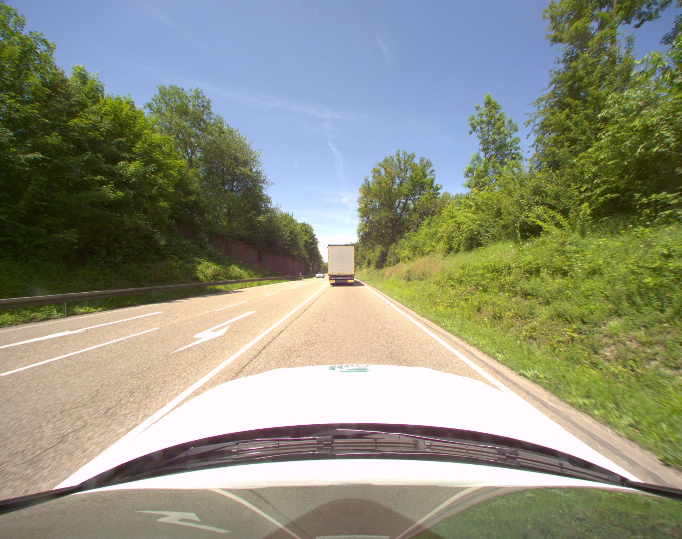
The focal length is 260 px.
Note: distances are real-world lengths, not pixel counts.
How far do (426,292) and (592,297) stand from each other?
911 cm

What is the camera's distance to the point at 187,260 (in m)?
21.8

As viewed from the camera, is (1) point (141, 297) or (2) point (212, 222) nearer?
(1) point (141, 297)

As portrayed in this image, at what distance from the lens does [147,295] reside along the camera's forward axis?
1450cm

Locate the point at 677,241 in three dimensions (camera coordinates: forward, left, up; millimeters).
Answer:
(4839, -6292, 492)

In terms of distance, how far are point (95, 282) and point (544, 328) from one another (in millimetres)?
17944

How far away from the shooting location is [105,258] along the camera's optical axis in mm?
14122

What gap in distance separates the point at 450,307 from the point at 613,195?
5239 mm

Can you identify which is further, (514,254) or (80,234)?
(80,234)

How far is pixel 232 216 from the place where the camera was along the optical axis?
35575 millimetres

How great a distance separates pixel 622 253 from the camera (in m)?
5.48

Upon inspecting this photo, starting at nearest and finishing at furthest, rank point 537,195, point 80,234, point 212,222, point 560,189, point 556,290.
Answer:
1. point 556,290
2. point 560,189
3. point 537,195
4. point 80,234
5. point 212,222

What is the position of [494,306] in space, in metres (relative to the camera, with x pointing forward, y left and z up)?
(6.97, -4.05, -1.04)

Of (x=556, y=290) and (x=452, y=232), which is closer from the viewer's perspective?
(x=556, y=290)

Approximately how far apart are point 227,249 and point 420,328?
3226 centimetres

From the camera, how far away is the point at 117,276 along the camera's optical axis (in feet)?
46.5

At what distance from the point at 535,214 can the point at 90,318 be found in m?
16.4

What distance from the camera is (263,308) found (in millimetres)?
10439

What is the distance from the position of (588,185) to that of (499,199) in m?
5.37

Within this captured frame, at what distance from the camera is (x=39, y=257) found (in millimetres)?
10865

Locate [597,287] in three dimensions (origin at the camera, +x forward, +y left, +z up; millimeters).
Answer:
(4895, -4836, -363)

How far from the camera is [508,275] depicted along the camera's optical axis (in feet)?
26.2

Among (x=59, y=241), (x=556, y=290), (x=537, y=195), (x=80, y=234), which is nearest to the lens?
(x=556, y=290)
